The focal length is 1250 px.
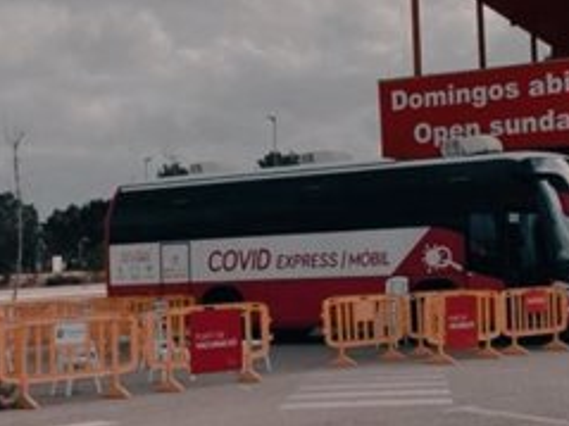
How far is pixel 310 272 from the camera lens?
993 inches

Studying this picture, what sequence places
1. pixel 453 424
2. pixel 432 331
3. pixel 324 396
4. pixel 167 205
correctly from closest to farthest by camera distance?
pixel 453 424 < pixel 324 396 < pixel 432 331 < pixel 167 205

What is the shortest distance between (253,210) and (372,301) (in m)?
6.25

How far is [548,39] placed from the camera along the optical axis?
40214 millimetres

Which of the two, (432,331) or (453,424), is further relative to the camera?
(432,331)

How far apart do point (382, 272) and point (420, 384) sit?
27.6 ft

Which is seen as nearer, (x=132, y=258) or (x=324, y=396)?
(x=324, y=396)

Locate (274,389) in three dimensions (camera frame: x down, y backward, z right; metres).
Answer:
(2.25, -16.11, -0.11)

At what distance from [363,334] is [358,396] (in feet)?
18.9

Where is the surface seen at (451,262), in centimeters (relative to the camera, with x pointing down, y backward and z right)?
(94, -2323, 312)

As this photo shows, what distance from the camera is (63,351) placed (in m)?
16.5

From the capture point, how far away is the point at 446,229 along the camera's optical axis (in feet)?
76.6

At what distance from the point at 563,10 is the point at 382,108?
40.5 ft

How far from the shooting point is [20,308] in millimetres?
23334

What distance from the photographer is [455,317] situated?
19.4 metres

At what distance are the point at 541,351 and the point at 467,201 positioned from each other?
12.0 feet

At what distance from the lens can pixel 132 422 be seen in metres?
13.5

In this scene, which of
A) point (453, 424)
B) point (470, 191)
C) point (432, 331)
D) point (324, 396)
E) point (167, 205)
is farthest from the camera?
point (167, 205)

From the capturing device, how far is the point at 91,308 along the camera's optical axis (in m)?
23.3

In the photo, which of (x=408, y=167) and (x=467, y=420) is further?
(x=408, y=167)

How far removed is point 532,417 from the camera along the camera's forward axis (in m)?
12.4

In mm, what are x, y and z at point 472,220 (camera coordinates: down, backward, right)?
(134, -22958, 3486)

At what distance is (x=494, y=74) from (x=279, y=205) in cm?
577
